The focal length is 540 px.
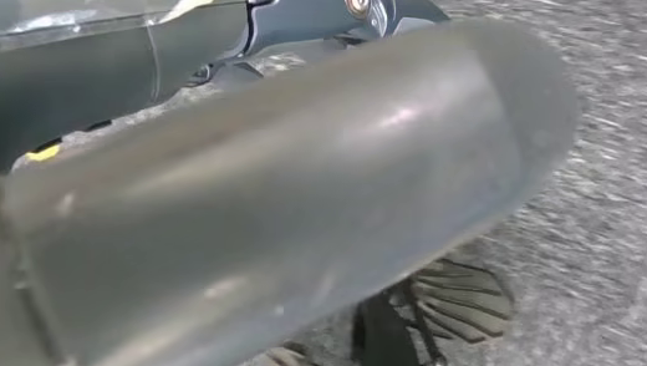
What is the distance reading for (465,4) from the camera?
20.6 cm

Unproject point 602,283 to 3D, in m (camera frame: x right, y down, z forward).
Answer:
(0.118, 0.042, 0.223)

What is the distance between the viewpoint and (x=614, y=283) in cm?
22.1

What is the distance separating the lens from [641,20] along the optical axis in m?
0.188

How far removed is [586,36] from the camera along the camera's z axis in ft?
0.640

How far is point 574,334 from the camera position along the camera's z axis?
235 mm

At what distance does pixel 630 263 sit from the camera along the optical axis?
0.216m

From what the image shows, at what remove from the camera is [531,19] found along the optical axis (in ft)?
0.655

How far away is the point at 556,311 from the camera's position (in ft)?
0.768

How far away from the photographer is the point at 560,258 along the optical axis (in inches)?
8.88

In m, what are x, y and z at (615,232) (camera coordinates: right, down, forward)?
(0.118, 0.020, 0.214)

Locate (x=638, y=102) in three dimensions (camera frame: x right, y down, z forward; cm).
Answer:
(11.6, -2.9, 19.6)
